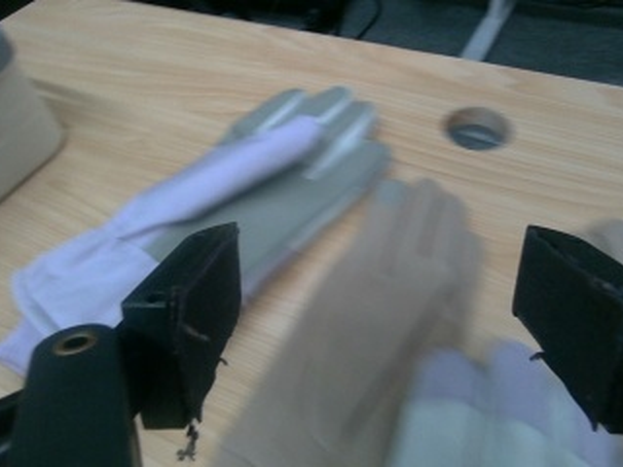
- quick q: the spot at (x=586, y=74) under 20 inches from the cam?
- No
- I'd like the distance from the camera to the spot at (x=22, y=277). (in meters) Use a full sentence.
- The spot at (x=22, y=277) lies at roughly 0.246 meters from the camera.
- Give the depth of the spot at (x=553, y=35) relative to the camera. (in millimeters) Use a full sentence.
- From where the picture was taken, the spot at (x=553, y=35) is about 1391 millimeters away.
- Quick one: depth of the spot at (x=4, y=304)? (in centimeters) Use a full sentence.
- The z-distance from the camera to the spot at (x=4, y=304) is 26.9 centimeters.
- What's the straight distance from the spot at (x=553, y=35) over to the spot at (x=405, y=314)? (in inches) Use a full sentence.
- In the real scene, the spot at (x=553, y=35) and the spot at (x=405, y=314) are separated by 62.3 inches, point to point.
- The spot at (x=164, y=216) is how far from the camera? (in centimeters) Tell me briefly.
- The spot at (x=164, y=216) is at a depth of 24.7 centimeters.
